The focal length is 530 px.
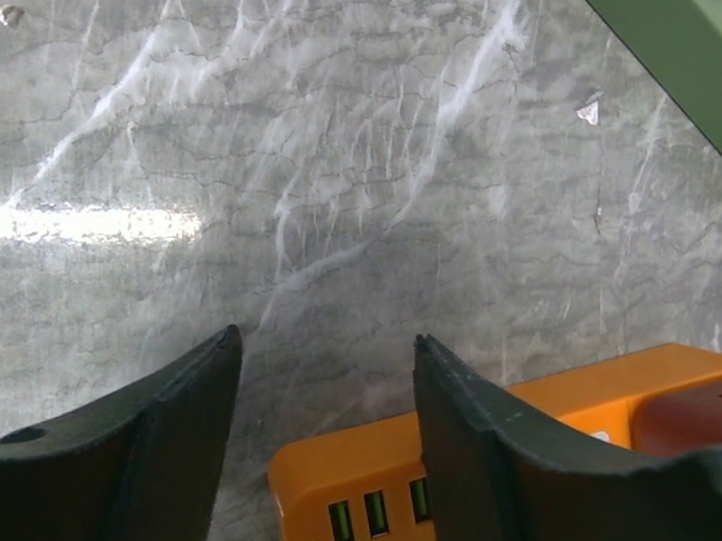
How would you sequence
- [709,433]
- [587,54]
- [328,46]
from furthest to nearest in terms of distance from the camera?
1. [587,54]
2. [328,46]
3. [709,433]

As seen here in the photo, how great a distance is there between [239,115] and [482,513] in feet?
0.40

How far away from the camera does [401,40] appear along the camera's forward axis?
0.540 feet

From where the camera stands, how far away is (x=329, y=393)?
16.0cm

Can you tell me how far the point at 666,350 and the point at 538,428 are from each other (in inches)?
5.22

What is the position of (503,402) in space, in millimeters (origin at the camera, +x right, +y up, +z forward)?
(26, -24, 94)

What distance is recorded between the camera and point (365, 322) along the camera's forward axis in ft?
0.54

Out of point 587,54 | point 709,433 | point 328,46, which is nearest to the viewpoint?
point 709,433

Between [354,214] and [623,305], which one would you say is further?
[623,305]

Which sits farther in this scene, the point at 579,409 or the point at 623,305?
the point at 623,305

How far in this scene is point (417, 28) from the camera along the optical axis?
166mm

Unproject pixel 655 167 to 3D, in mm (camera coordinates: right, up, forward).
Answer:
(106, 37, 190)

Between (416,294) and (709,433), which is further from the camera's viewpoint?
(416,294)

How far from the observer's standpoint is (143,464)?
3.12 inches

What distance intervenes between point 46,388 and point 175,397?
70 millimetres

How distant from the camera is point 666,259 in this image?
0.19 metres

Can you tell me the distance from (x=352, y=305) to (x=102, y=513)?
10.3cm

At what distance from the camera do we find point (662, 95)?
19.0 cm

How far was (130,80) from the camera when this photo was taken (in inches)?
5.68

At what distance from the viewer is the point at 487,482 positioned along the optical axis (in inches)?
2.89

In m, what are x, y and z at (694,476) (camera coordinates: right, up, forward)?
(0.023, -0.014, 0.036)

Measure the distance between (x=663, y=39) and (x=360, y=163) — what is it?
0.11m

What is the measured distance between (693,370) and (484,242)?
77 millimetres
